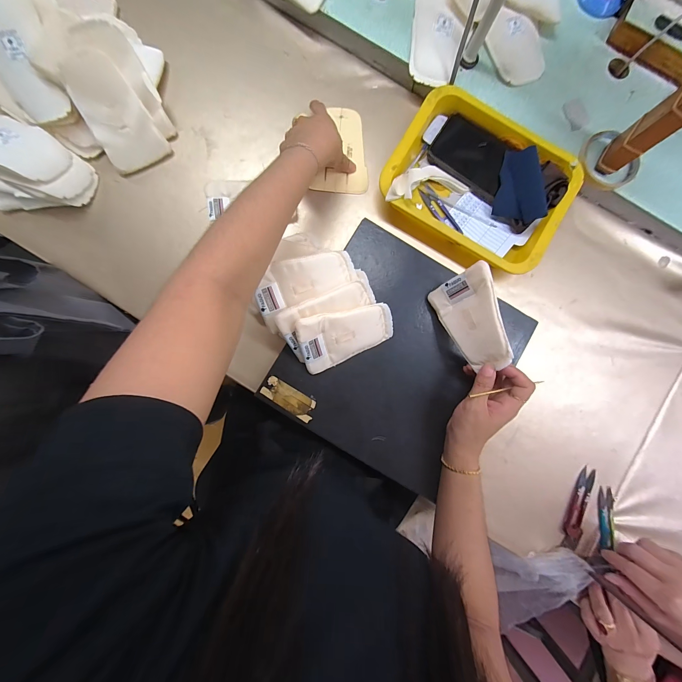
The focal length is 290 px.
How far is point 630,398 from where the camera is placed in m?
0.444

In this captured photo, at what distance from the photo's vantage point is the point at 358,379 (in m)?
0.424

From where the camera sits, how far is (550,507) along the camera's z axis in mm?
435

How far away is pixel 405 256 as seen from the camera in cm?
41.9

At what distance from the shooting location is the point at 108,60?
373mm

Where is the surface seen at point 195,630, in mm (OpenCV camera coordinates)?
(-70, 140, 139)

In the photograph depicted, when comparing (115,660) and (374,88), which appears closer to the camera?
(115,660)

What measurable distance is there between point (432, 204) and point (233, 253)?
0.331 m

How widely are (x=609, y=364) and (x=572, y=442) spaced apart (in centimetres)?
13.6

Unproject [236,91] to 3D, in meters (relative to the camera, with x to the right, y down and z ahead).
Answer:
(-0.163, -0.389, 0.449)

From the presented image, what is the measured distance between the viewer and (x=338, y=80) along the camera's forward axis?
449 mm

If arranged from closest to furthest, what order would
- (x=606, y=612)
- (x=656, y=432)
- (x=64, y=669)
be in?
(x=64, y=669) < (x=606, y=612) < (x=656, y=432)

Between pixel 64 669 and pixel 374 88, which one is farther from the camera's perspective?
pixel 374 88

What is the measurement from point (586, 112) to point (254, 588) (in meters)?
0.688

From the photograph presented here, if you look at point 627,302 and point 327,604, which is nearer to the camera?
point 327,604

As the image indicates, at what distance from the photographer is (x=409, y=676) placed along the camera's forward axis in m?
0.180

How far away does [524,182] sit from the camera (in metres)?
0.419

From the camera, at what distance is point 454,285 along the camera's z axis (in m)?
0.379

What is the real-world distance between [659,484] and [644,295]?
0.290 metres

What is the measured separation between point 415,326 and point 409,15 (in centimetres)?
45.2

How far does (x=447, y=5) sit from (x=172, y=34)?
420 mm

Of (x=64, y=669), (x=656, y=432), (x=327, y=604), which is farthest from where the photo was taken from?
(x=656, y=432)

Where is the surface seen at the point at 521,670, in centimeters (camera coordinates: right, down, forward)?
(46.7, 85.3, 74.6)
